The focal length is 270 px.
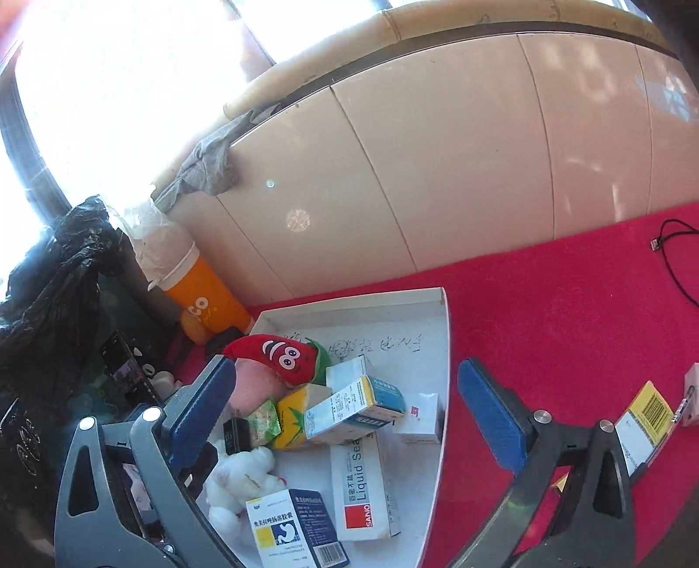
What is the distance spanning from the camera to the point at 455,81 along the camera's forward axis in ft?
0.598

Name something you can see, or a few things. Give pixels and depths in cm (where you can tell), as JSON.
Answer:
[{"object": "tray", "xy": [350, 302], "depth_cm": 31.2}, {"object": "chili", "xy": [280, 358], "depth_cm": 26.6}, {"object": "yellow box", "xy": [647, 415]}, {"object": "cable", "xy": [656, 244]}]

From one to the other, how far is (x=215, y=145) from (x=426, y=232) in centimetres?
27.5

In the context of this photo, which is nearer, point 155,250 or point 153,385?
point 155,250

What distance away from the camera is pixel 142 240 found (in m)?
0.259

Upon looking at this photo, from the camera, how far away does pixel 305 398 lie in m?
0.214

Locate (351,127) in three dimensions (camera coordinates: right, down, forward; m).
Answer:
(0.006, -0.157, 0.236)

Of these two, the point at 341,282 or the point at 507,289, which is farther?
the point at 341,282

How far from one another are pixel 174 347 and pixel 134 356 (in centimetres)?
14.0

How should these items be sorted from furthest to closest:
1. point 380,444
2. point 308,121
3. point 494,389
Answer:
point 308,121
point 380,444
point 494,389

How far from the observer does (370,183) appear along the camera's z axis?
27.6cm

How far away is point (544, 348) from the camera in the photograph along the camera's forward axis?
0.641 ft

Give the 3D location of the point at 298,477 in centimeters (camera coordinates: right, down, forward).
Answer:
(-4.7, 19.0, 21.5)

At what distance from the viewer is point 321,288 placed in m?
0.401

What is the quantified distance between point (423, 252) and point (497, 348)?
15.2 centimetres

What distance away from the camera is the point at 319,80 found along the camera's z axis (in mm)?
227

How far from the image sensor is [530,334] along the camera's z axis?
213 mm

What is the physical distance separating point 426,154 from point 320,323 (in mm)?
240
